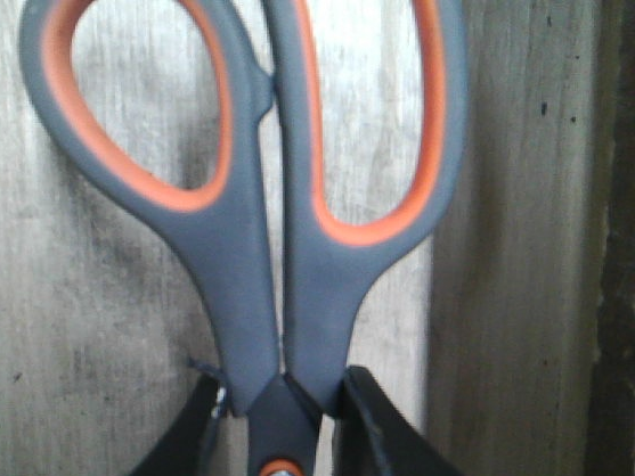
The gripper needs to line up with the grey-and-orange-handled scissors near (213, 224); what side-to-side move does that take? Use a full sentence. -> The side-to-side move that centers the gripper on the grey-and-orange-handled scissors near (213, 224) is 1.2 cm left.
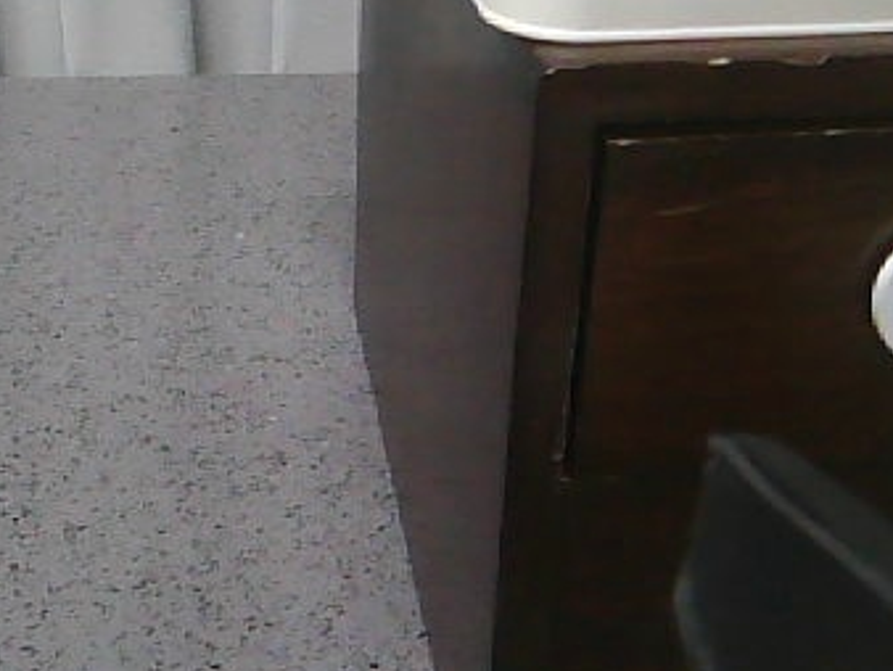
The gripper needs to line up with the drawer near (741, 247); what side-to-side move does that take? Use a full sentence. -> The side-to-side move that centers the gripper on the drawer near (741, 247) is 9.0 cm right.
